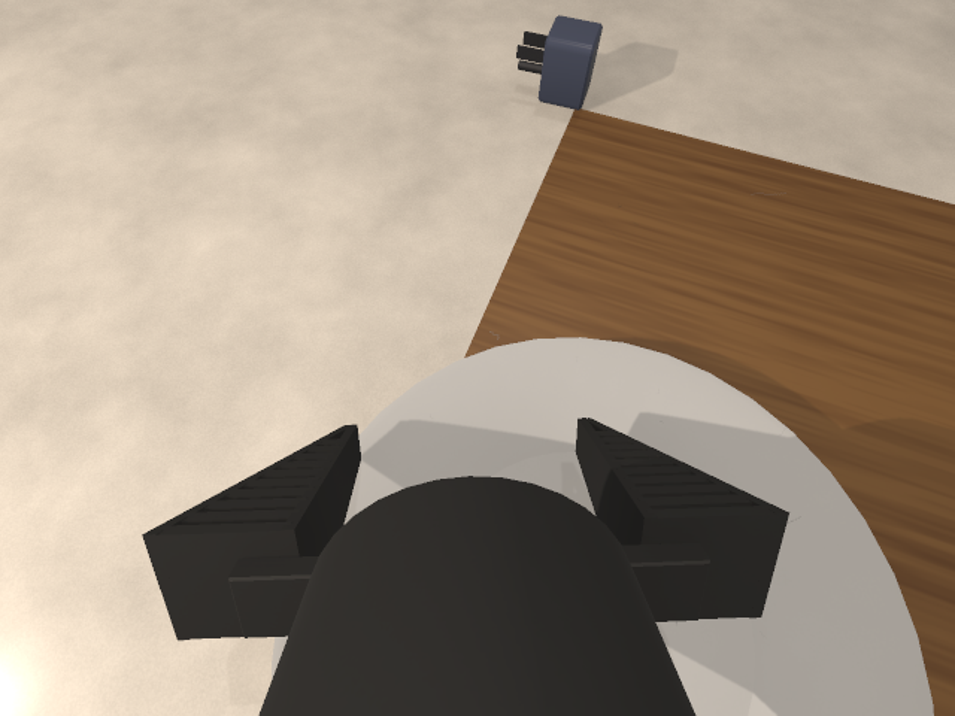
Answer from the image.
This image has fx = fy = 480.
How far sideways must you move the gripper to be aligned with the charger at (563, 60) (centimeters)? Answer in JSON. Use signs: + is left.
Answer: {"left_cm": -5.1}
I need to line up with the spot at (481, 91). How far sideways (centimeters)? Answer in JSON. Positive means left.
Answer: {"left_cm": -1.0}
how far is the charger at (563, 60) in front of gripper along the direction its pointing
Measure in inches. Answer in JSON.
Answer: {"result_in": 5.5}
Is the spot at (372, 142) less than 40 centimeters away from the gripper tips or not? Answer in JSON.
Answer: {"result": true}
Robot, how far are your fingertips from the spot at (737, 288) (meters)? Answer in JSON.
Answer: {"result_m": 0.146}
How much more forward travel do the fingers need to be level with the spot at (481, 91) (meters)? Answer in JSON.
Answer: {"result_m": 0.172}
